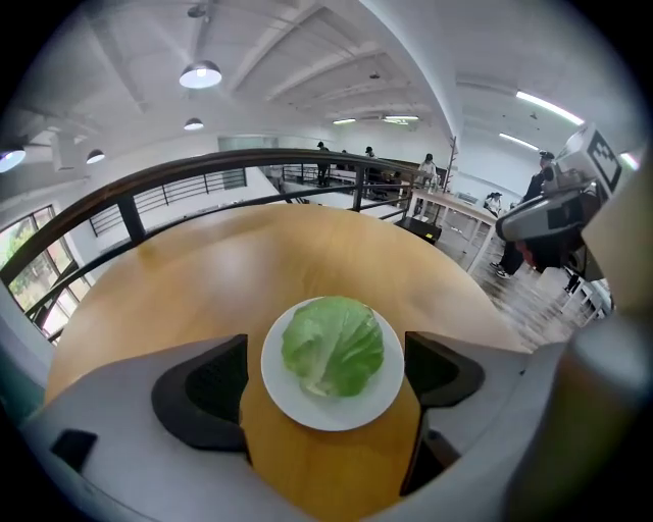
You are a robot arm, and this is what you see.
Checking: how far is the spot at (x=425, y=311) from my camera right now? About 20.3 centimeters.
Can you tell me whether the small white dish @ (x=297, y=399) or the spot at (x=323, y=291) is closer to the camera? The small white dish @ (x=297, y=399).
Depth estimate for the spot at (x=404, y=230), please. About 45.6 centimeters.
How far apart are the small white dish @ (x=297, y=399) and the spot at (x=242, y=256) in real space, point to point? About 27.1 centimeters.
